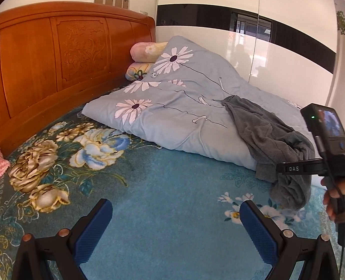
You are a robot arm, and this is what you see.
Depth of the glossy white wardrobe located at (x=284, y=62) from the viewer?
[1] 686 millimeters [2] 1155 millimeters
[2] 1155 millimeters
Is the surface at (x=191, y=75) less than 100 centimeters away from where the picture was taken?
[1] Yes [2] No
[1] Yes
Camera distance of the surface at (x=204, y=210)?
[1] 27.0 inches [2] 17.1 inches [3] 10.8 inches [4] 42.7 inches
[3] 10.8 inches
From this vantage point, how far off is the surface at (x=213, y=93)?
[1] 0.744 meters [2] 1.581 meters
[1] 0.744 meters
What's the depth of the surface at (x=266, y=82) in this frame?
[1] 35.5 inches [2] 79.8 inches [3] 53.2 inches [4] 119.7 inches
[3] 53.2 inches
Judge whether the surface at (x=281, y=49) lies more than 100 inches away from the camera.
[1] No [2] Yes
[1] No
